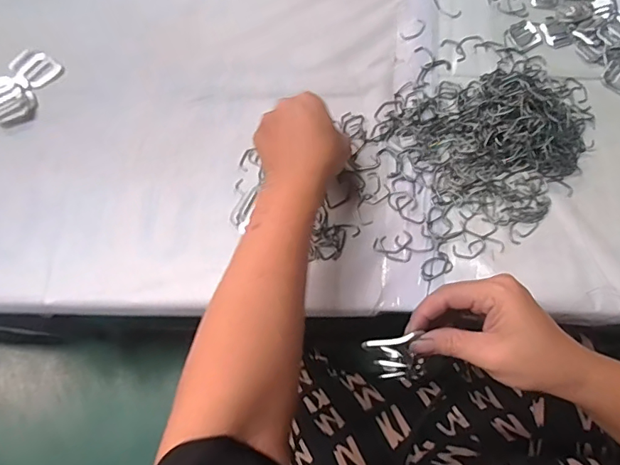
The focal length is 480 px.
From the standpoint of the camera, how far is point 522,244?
445mm

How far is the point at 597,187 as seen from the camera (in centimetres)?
44.5

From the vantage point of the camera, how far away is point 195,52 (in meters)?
0.572

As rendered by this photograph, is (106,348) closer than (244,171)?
No

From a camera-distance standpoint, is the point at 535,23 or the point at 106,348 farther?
the point at 106,348

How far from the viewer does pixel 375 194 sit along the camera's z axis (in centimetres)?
48.5

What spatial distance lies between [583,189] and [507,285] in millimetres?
220

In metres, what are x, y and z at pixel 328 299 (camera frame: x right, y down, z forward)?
(0.021, 0.063, 0.466)

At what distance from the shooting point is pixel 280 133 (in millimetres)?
412

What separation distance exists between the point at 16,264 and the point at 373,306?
361mm

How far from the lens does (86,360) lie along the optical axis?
4.422 feet

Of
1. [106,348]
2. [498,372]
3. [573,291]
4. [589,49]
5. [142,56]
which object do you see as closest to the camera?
[498,372]

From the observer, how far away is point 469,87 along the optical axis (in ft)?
1.642

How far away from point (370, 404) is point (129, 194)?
362 millimetres

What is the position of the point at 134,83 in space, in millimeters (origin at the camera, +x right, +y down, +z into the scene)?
(-191, -170, 578)

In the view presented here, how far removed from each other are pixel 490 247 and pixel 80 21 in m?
0.551

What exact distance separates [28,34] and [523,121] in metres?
0.594

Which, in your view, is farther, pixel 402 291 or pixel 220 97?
pixel 220 97

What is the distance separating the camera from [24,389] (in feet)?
4.510

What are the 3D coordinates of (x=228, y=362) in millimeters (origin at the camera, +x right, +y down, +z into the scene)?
(-47, 80, 313)

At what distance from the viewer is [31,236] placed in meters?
0.549

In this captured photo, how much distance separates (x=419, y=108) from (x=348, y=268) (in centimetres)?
18.9

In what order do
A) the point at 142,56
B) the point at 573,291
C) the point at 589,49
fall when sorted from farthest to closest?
the point at 142,56 → the point at 589,49 → the point at 573,291
